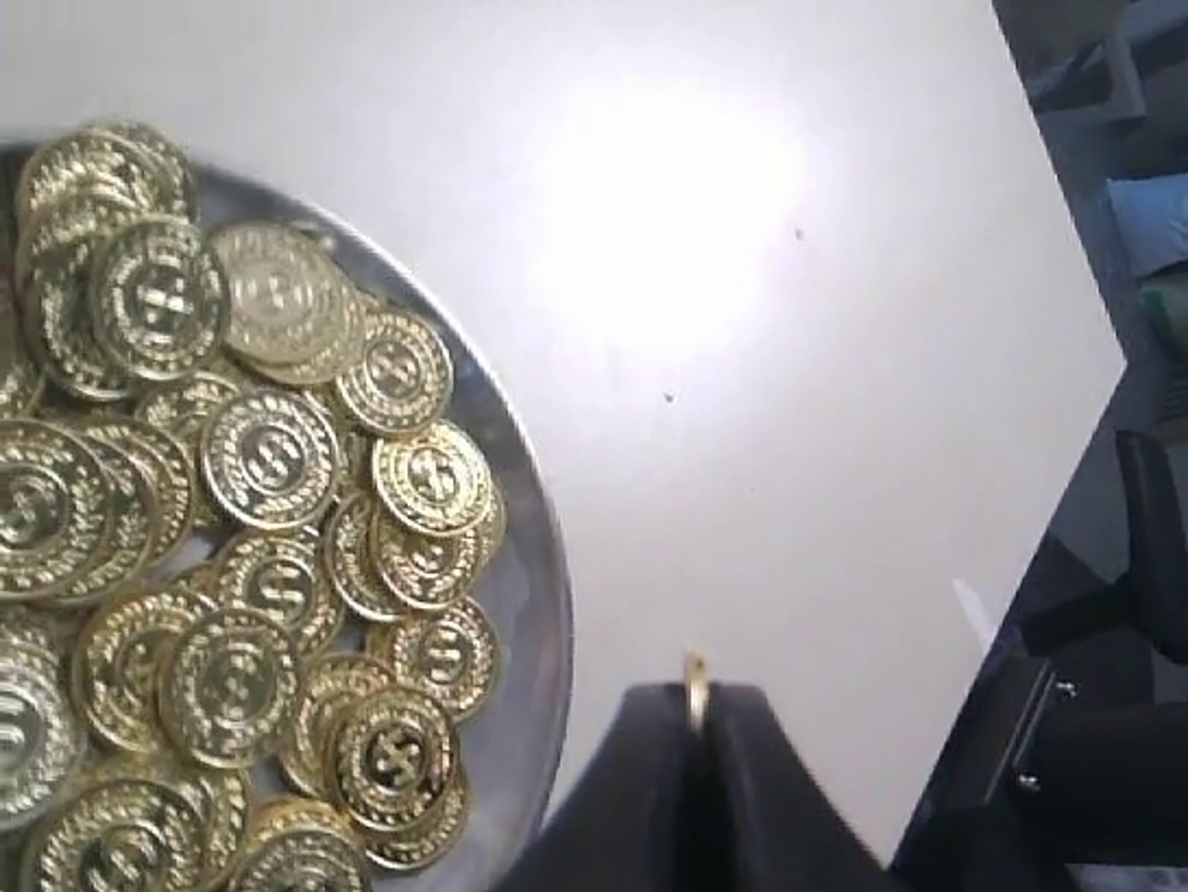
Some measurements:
### width of the gold coin at 229,677?
~3.1 centimeters.

